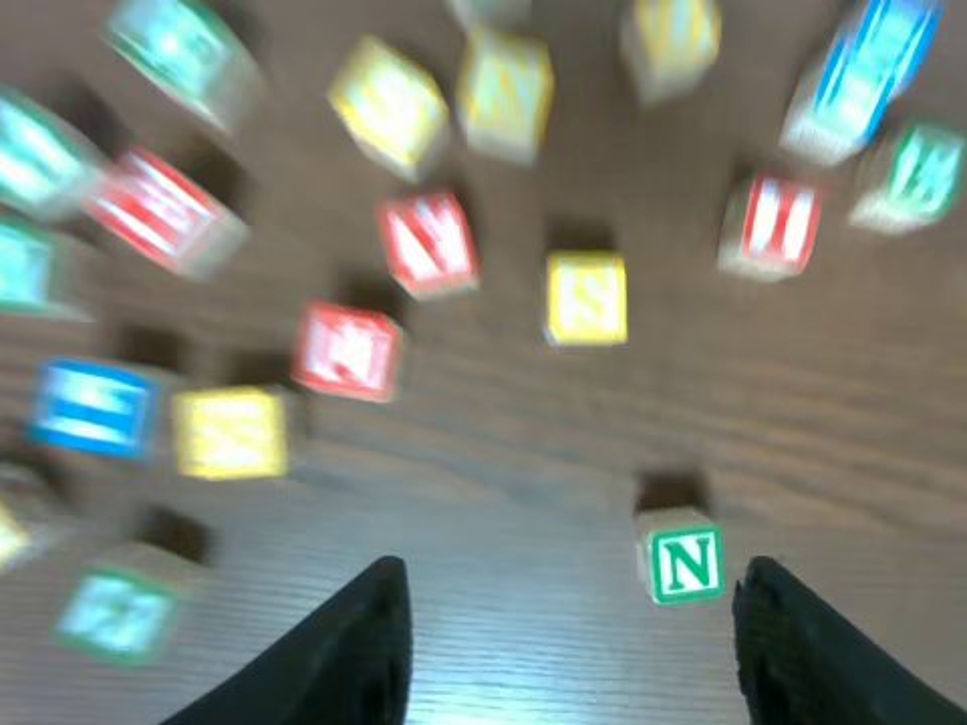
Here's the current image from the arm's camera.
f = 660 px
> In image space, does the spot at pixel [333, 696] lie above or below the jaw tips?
The spot at pixel [333, 696] appears below the jaw tips in the picture.
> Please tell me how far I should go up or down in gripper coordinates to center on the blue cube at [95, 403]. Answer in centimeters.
The gripper's vertical error to the blue cube at [95, 403], expressed in its own frame, is 4.4 centimeters down.
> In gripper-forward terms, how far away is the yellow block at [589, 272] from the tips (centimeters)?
17.7 centimeters in the pointing direction.
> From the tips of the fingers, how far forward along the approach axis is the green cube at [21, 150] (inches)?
6.7 inches from the fingertips.
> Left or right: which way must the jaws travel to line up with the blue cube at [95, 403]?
Left, no doubt.
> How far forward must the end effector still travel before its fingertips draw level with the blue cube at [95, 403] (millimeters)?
Approx. 133 millimeters.
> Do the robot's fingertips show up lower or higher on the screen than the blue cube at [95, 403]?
In the image, the robot's fingertips appear lower than the blue cube at [95, 403].
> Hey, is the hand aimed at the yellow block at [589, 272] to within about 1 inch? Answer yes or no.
yes
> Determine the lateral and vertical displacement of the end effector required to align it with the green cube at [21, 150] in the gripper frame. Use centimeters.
The gripper should go 19.5 centimeters left and 3.9 centimeters up.
